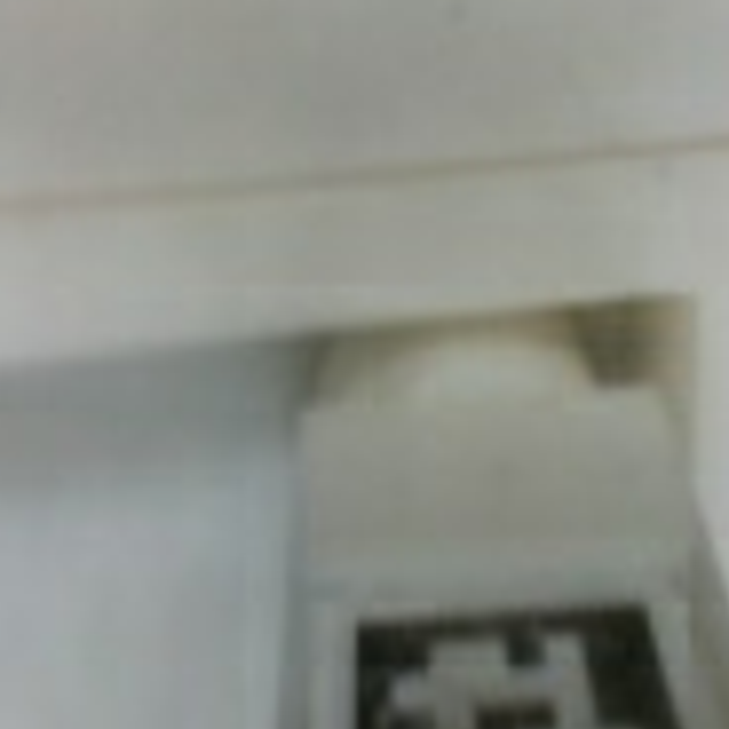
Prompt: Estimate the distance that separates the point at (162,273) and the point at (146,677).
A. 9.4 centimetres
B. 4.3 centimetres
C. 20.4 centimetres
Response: B

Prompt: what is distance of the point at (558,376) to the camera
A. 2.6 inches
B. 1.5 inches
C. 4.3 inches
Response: C

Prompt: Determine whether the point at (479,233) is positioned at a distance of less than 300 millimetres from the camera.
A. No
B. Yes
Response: B

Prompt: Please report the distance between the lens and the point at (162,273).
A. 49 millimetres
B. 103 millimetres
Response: B

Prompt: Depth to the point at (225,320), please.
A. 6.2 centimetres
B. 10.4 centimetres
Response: B

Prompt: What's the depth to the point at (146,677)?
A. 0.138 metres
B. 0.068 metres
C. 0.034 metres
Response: A

